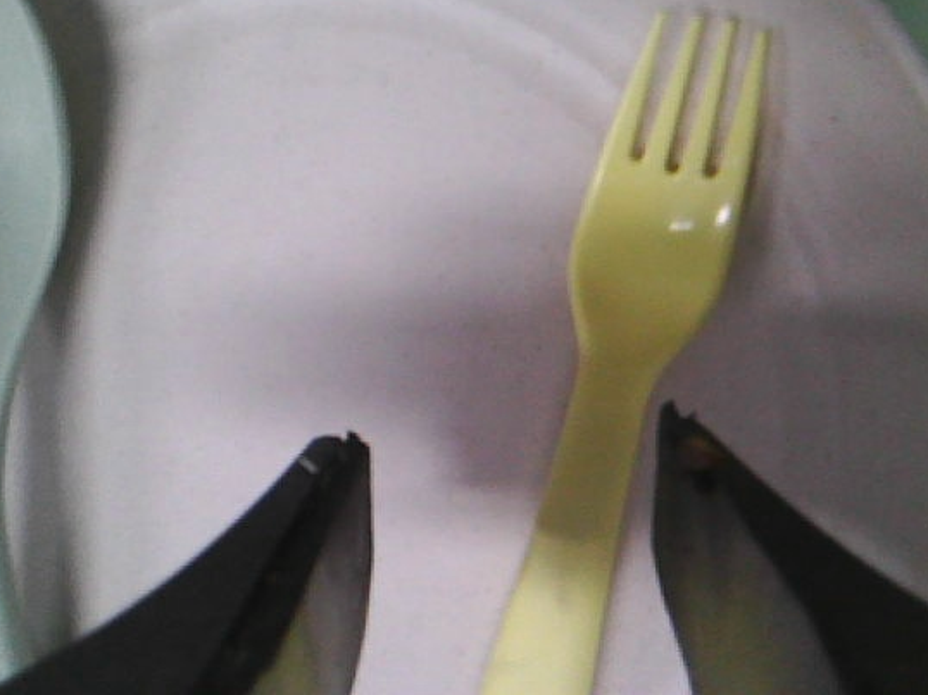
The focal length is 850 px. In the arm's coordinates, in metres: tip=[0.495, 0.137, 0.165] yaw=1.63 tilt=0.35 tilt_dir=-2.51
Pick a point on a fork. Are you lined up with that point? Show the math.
Fork: pixel (644, 335)
Where the gripper would land: (550, 427)
Gap right in the picture ≈ 0.016 m
Gap up in the picture ≈ 0.017 m
Picture right, in the arm's axes = (cos(yaw), sin(yaw)) = (cos(1.63), sin(1.63)) = (-0.059, 0.998)
Picture up, in the arm's axes = (-sin(yaw), cos(yaw)) = (-0.998, -0.059)
Move = gap right × picture right + gap up × picture up = 0.016 × (-0.059, 0.998) + 0.017 × (-0.998, -0.059) = (-0.018, 0.015) m
Target = tip + move = (0.495, 0.137) + (-0.018, 0.015) = (0.477, 0.152) m
Distance to move = √((-0.018)² + 0.015²) = 0.023 m
Lined up (within 0.02 m)? 0.023 ≥ 0.02, so no
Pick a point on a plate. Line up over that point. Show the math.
Plate: pixel (344, 249)
Where the gripper would land: (550, 427)
Gap right in the picture ≈ -0.038 m
Gap up in the picture ≈ 0.032 m
Picture right, in the arm's axes = (cos(yaw), sin(yaw)) = (cos(1.63), sin(1.63)) = (-0.059, 0.998)
Picture up, in the arm's axes = (-sin(yaw), cos(yaw)) = (-0.998, -0.059)
Move = gap right × picture right + gap up × picture up = -0.038 × (-0.059, 0.998) + 0.032 × (-0.998, -0.059) = (-0.030, -0.040) m
Target = tip + move = (0.495, 0.137) + (-0.030, -0.040) = (0.465, 0.097) m
Distance to move = √((-0.030)² + (-0.040)²) = 0.050 m
Already lined up (within 0.02 m)? 0.050 ≥ 0.02, so no
